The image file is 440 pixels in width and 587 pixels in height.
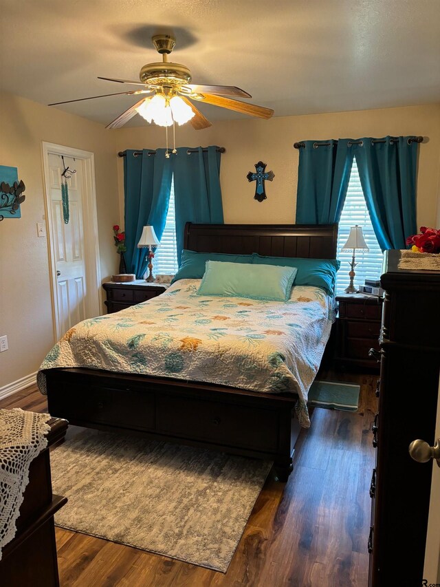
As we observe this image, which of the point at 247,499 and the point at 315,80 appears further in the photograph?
the point at 315,80

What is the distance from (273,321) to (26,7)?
7.51 feet

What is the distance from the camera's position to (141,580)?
5.98 feet

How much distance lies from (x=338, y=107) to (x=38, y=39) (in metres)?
2.67

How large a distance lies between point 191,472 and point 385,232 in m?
2.94

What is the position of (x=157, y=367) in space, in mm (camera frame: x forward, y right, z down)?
(2680, -382, 451)

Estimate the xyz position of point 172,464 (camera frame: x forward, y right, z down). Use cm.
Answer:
(267, -29, 104)

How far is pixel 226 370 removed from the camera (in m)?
2.54

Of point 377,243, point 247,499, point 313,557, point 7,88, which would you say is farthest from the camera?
point 377,243

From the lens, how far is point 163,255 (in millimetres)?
5219

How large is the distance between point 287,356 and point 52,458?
1573 millimetres

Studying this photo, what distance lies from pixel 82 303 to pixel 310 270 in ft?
8.10

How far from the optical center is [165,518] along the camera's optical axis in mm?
2193

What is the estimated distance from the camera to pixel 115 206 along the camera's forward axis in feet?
17.0

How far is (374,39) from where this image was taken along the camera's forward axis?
8.52 feet

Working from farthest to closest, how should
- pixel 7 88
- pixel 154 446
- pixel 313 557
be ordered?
pixel 7 88 > pixel 154 446 > pixel 313 557

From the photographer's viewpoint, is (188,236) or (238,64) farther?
(188,236)

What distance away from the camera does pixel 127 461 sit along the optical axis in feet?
8.90

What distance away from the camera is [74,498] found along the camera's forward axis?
7.73 feet

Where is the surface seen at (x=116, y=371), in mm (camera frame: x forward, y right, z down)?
(2775, -650, 493)

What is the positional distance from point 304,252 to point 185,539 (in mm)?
3058

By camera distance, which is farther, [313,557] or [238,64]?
[238,64]

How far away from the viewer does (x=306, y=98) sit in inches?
151
